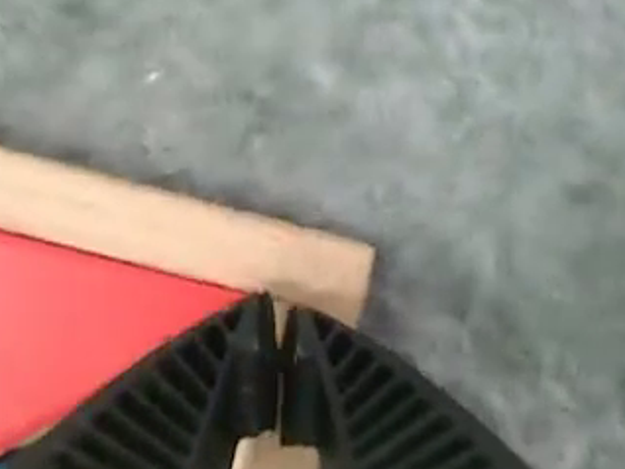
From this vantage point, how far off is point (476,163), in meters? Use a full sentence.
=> Point (476,163) appears at a camera distance of 0.131 meters.
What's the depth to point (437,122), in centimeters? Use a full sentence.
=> Along the camera's viewing axis, point (437,122) is 13.0 centimeters out.
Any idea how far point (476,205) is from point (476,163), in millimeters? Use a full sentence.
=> The straight-line distance between point (476,205) and point (476,163) is 6 millimeters.
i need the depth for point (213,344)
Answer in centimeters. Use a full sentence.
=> Along the camera's viewing axis, point (213,344) is 11.3 centimeters out.
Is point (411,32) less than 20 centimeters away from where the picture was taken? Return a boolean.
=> true
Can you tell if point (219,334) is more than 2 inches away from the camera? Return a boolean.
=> true
